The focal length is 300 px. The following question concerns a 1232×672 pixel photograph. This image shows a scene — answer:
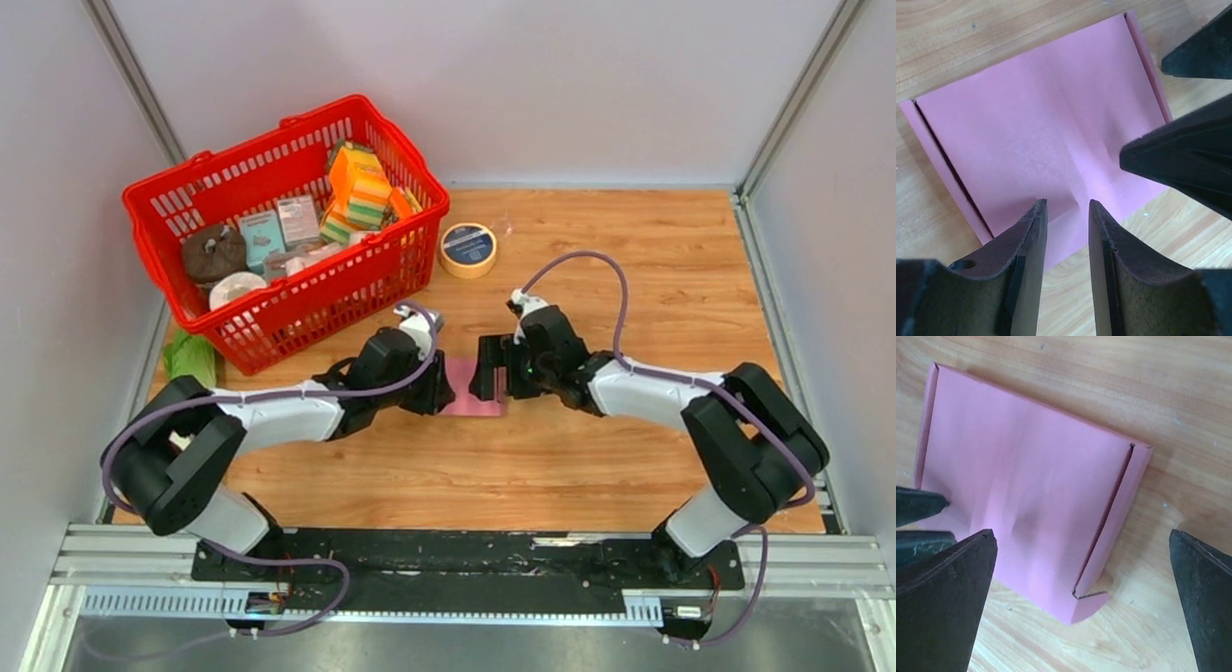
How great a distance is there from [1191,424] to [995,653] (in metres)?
0.208

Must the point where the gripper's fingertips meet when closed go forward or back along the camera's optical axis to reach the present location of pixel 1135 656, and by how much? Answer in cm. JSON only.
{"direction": "forward", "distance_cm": 2.3}

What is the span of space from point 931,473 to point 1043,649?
5.32 inches

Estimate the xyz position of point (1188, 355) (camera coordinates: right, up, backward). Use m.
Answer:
(0.056, 0.066, -0.130)

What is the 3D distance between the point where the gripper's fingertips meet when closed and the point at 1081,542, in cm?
0.7

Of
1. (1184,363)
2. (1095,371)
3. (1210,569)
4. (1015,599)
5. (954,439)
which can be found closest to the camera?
(1210,569)

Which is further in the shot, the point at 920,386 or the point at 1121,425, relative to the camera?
the point at 920,386

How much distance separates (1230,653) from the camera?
0.086 metres

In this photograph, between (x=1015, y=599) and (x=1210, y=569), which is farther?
(x=1015, y=599)

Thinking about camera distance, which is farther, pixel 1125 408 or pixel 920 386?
pixel 920 386

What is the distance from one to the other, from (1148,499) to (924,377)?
0.169m

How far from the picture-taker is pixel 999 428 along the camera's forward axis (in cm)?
15.5

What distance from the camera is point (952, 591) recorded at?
105 mm

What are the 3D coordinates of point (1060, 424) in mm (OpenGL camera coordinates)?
(-2, 37, -139)

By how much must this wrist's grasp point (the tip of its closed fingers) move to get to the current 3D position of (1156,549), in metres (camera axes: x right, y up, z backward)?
(0.044, -0.006, -0.005)

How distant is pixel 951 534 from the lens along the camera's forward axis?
0.164 meters

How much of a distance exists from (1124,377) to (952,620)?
12.9cm

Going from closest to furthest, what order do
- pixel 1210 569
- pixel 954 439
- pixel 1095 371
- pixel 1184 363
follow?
pixel 1210 569 < pixel 1184 363 < pixel 1095 371 < pixel 954 439

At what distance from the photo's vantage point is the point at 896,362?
216 millimetres

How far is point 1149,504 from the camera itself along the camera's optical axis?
15.1 centimetres

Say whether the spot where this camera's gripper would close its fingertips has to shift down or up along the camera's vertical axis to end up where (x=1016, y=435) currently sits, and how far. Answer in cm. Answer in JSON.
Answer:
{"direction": "up", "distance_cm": 5.1}

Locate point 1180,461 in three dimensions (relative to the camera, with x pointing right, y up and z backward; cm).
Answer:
(5.6, 2.1, -14.0)

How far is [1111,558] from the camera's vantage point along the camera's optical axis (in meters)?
0.167

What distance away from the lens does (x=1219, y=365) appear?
125 millimetres

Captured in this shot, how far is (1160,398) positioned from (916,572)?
0.123 m

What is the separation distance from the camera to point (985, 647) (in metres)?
0.231

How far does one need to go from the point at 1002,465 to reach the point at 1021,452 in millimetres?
14
